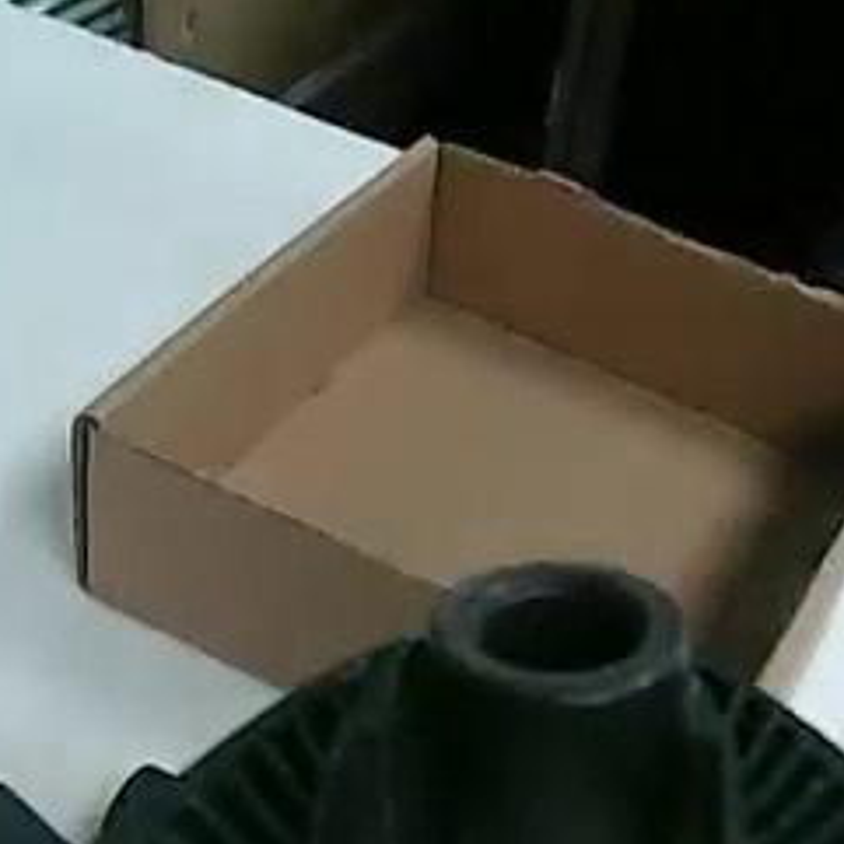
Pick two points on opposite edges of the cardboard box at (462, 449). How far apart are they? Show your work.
Real size ≈ 15.1 cm
Edge pixels: (183, 332), (828, 604)
Apparent size = sqrt((828 - 183)^2 + (604 - 332)^2) = 700 px
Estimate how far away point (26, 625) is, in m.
0.343
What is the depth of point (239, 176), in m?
0.493
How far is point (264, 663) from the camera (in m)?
0.331
